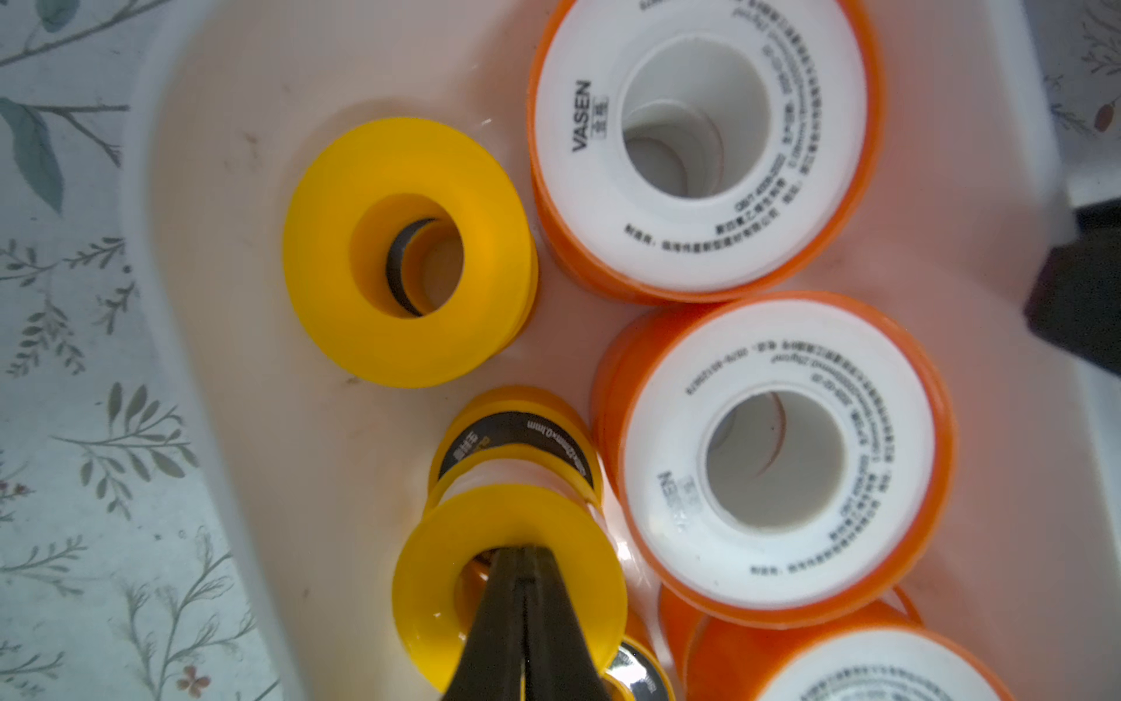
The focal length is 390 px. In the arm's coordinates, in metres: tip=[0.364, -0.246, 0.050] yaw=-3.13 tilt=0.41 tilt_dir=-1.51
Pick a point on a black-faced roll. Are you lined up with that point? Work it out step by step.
Black-faced roll: at (515, 430)
Going straight down, the gripper lands at: (534, 569)
Gap right in the picture ≈ -0.006 m
Gap up in the picture ≈ 0.027 m
Picture right, in the arm's axes = (cos(yaw), sin(yaw)) = (cos(-3.13), sin(-3.13)) = (-1.000, -0.012)
Picture up, in the arm's axes = (-sin(yaw), cos(yaw)) = (0.012, -1.000)
Move = gap right × picture right + gap up × picture up = -0.006 × (-1.000, -0.012) + 0.027 × (0.012, -1.000) = (0.006, -0.027) m
Goal = tip + move = (0.364, -0.246) + (0.006, -0.027) = (0.370, -0.273) m
Length of the move = √(0.006² + (-0.027)²) = 0.028 m
Lined up (within 0.02 m)? 0.028 ≥ 0.02, so no
